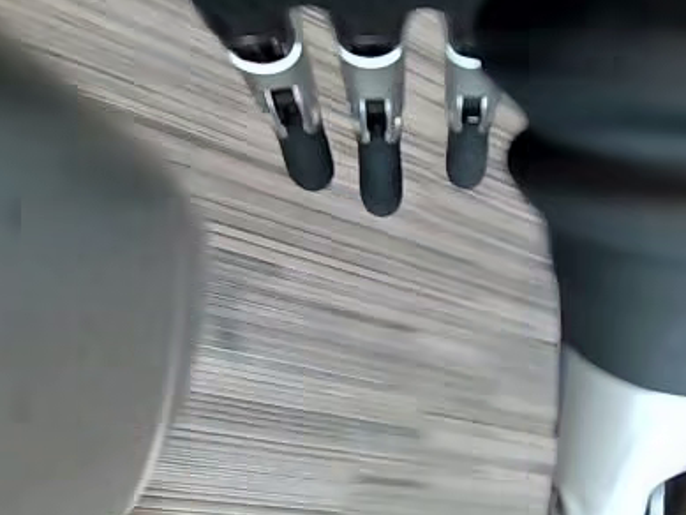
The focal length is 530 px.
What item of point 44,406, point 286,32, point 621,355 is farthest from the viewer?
point 44,406

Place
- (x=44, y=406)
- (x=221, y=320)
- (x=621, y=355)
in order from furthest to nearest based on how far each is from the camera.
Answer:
(x=221, y=320), (x=44, y=406), (x=621, y=355)

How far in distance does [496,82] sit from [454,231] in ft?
2.021

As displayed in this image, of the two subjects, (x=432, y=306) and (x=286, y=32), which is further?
(x=432, y=306)

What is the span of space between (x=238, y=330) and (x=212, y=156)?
0.589 ft

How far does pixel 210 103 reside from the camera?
58.4cm

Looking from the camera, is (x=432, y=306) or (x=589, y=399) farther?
(x=432, y=306)

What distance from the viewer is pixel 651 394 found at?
60 mm

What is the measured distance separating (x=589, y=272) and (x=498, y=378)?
0.652m

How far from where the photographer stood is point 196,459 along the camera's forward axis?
0.553 m

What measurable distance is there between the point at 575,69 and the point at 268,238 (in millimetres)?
551

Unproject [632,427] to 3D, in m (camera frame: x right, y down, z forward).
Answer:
(0.037, 0.022, 0.063)

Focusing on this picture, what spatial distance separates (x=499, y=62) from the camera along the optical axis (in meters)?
0.059

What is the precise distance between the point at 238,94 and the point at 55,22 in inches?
6.35

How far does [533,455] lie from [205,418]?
0.424 metres

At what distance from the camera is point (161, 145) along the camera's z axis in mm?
567

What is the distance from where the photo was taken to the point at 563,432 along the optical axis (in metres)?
0.076

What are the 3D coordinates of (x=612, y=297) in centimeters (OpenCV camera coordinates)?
(3.1, 0.4, 5.8)

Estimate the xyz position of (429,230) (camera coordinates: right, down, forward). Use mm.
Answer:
(108, -35, 654)

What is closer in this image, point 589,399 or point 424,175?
point 589,399

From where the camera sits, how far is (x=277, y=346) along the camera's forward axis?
58.6cm

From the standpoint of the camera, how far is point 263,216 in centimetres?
59.3

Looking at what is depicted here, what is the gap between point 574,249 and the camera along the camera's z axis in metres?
0.059
